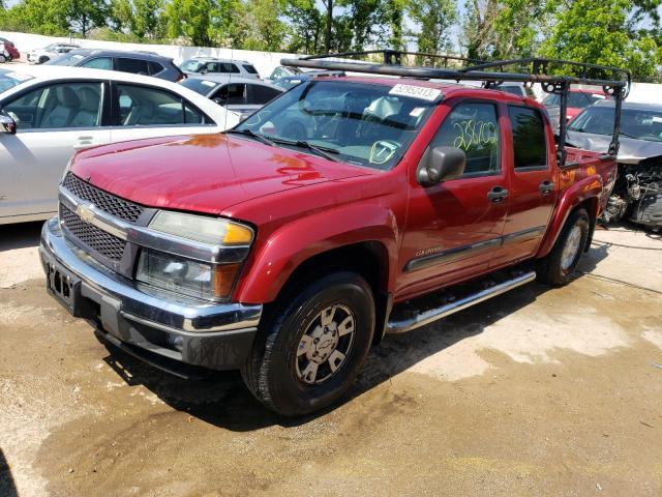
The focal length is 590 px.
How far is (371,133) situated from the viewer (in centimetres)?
368

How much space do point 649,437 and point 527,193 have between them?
188 cm

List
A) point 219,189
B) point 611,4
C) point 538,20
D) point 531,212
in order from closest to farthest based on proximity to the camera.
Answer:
point 219,189 → point 531,212 → point 611,4 → point 538,20

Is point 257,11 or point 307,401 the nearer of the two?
point 307,401

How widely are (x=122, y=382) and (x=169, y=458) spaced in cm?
77

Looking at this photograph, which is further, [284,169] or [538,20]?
[538,20]

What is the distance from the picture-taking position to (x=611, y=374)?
4.20m

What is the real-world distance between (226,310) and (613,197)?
7.23 metres

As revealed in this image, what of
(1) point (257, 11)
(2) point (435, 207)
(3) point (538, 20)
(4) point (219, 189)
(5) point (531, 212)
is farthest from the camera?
(1) point (257, 11)

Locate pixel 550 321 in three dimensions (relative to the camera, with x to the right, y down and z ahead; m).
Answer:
(1.88, 0.62, 5.02)

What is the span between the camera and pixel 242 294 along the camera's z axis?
8.80 ft

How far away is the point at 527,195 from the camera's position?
450 centimetres

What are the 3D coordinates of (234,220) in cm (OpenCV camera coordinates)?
(-43, -13, 264)

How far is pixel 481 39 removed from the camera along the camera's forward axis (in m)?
37.6

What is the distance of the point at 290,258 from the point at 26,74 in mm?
4176

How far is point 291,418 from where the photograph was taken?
10.7 feet

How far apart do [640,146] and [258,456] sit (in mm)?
7359

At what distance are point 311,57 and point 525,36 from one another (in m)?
27.2

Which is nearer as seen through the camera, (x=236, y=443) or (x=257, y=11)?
(x=236, y=443)

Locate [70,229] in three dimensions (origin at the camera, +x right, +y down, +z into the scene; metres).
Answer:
(-1.48, -0.11, 3.35)

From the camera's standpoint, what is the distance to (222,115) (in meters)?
6.46

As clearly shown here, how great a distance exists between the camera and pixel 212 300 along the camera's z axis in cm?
268

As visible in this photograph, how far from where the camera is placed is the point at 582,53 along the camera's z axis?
82.0 ft
